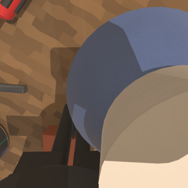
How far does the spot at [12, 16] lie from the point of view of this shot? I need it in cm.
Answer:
approximately 12.7 centimetres
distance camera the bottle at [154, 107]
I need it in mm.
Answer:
approximately 18 millimetres
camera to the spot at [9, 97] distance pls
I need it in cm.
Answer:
approximately 16.1 centimetres
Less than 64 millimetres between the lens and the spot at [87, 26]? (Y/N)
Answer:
N
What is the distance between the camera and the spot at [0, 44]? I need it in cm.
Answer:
approximately 14.6 centimetres
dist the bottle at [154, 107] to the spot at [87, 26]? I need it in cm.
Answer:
approximately 13.2 centimetres
